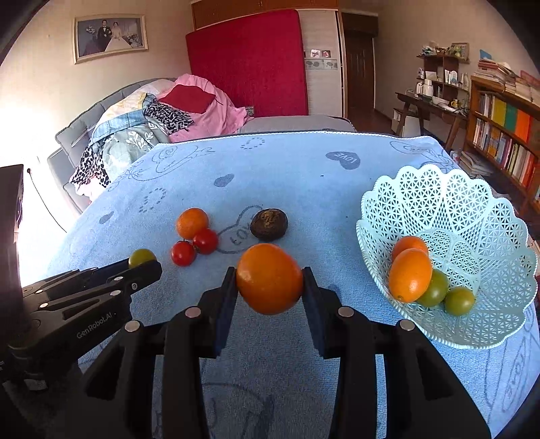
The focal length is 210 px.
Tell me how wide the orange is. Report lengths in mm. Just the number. 39
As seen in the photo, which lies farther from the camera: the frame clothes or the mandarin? frame clothes
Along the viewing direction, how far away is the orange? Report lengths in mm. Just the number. 101
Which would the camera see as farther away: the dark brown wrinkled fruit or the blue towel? blue towel
